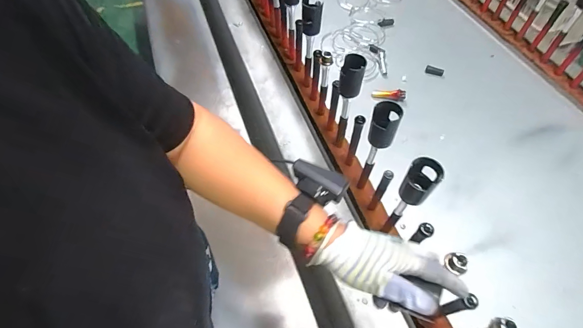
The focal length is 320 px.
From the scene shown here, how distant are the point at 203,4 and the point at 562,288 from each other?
153.1 centimetres

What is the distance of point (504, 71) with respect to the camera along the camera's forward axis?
893 millimetres

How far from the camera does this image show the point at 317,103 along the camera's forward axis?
2.670 feet

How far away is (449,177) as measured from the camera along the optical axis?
0.722m

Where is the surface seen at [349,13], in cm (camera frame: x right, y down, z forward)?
(19.6, -50.8, 109.2)

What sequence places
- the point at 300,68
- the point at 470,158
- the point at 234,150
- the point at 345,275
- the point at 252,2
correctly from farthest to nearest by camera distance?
the point at 252,2, the point at 300,68, the point at 470,158, the point at 234,150, the point at 345,275

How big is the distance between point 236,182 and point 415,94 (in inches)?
25.93

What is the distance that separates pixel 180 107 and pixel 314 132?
1.384 ft

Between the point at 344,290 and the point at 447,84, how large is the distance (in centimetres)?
63.3

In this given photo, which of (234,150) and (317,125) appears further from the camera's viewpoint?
(317,125)

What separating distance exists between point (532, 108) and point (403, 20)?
1.604 ft

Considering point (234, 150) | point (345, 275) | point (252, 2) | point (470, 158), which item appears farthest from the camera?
point (252, 2)

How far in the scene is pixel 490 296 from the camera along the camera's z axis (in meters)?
0.591

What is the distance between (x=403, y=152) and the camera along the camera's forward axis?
759 millimetres

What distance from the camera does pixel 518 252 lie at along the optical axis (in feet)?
2.052

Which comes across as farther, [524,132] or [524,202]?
[524,132]

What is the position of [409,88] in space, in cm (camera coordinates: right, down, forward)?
(32.3, -20.5, 88.2)

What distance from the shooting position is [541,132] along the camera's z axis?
30.80 inches

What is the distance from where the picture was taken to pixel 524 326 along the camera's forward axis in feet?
1.840

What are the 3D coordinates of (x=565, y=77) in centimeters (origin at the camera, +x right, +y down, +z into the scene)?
(73.4, -23.2, 86.6)

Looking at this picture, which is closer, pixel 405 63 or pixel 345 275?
pixel 345 275

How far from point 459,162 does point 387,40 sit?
0.474 m

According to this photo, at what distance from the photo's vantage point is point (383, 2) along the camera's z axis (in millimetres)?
1137
